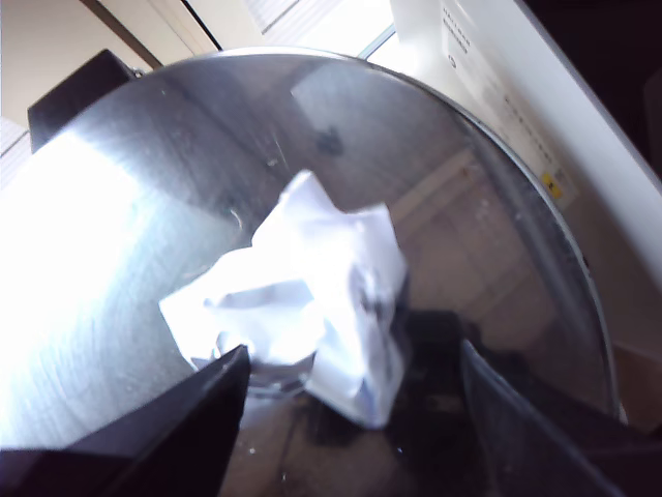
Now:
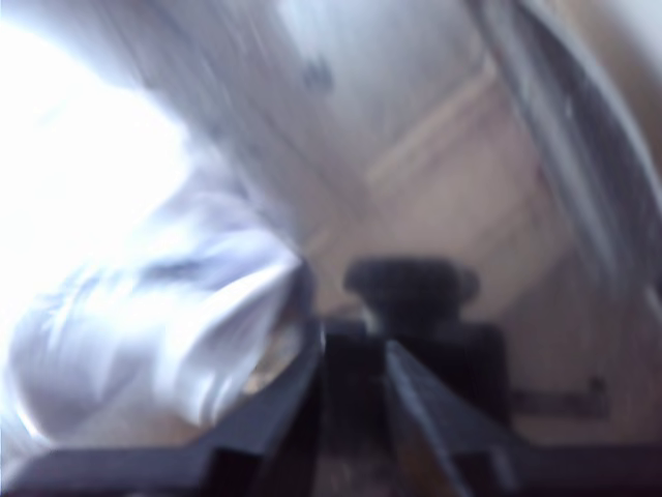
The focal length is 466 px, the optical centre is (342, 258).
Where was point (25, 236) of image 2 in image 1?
[98, 309]
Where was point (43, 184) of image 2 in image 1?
[114, 268]
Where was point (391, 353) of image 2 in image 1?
on the gripper
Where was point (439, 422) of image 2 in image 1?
on the gripper
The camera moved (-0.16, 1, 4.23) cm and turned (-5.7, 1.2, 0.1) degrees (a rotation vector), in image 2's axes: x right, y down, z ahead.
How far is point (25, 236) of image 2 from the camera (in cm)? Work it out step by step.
In image 1: (98, 309)
Lens distortion: small
With the camera's turn undone = (98, 309) rotated by (5.7, -1.2, -0.1) degrees = (87, 263)
Shift in x = 87 - 25 = 62 px
Pixels from centre = 87 - 342 = -255 px
Depth = (focal length * move right - pixels from centre * move ahead) / shift = (466 * (-0.16) - (-255) * 4.23) / 62 = (-74.56 - (-1078.65)) / 62 = 1004.09 / 62 = 16.2 cm
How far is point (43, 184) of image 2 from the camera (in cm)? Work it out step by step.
In image 1: (114, 268)
Lens distortion: small
With the camera's turn undone = (114, 268) rotated by (5.7, -1.2, -0.1) degrees = (101, 222)
Shift in x = 101 - 43 = 58 px
Pixels from centre = 101 - 342 = -241 px
Depth = (focal length * move right - pixels from centre * move ahead) / shift = (466 * (-0.16) - (-241) * 4.23) / 58 = (-74.56 - (-1019.43)) / 58 = 944.87 / 58 = 16.3 cm
